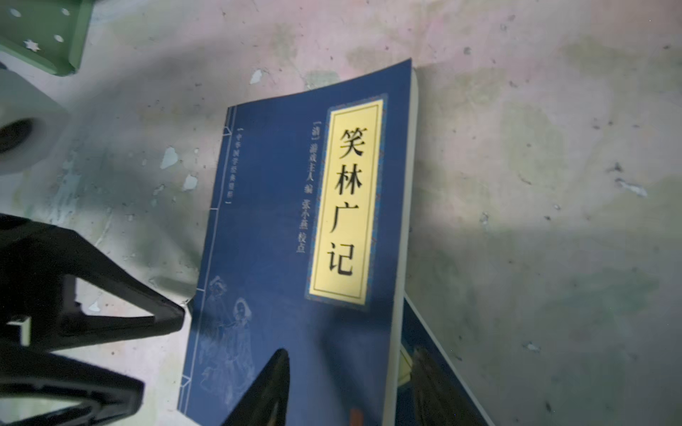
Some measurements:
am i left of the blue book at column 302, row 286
no
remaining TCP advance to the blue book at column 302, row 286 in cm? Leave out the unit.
3.5
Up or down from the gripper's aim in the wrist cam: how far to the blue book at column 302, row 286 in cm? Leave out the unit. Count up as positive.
0.4
